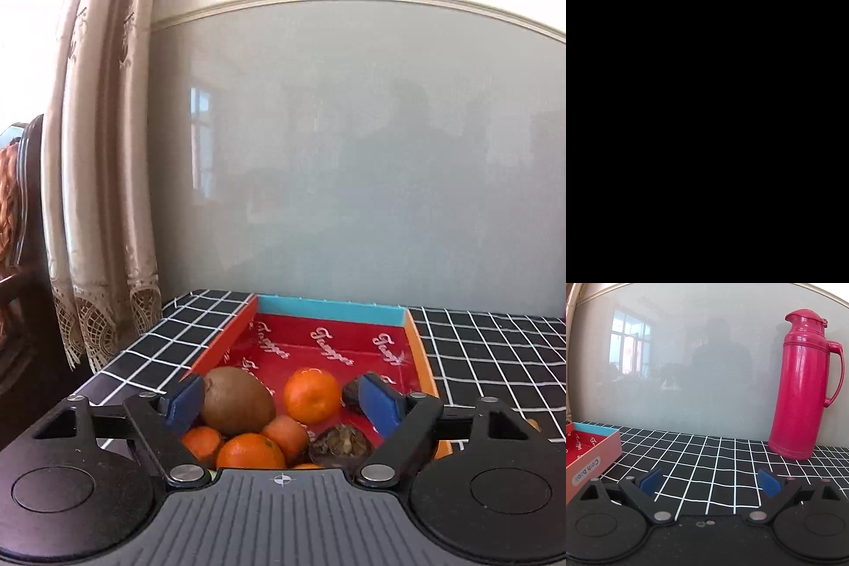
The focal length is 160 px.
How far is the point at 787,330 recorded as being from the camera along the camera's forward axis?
14.55 inches

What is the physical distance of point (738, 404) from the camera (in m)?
0.451

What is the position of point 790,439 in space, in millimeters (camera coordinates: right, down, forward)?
(197, 33, 350)

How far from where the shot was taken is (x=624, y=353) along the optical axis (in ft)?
1.464

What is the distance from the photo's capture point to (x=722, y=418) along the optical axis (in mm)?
467

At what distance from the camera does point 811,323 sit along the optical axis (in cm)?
26.9

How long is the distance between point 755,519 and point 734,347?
0.438m

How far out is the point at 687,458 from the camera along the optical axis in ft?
1.094

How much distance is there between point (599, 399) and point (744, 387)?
51.0cm

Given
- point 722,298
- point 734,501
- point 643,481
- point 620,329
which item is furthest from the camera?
point 620,329

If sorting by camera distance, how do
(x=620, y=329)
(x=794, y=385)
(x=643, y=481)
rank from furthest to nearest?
1. (x=620, y=329)
2. (x=794, y=385)
3. (x=643, y=481)

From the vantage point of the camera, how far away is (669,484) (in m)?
0.250

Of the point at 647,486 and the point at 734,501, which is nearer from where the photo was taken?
the point at 647,486

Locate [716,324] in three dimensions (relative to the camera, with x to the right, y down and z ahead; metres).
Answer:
(0.022, -0.283, 0.394)

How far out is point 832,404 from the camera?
1.336ft

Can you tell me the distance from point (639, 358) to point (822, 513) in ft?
1.757

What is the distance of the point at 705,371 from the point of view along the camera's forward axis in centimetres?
43.6

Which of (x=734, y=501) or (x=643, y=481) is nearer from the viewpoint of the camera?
(x=643, y=481)

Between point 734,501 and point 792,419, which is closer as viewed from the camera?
point 734,501

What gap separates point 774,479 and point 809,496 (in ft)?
0.097

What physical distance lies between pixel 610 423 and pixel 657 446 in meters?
0.286

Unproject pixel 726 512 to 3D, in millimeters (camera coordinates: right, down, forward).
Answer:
(25, 121, 198)

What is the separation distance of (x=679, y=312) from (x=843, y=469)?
627 mm
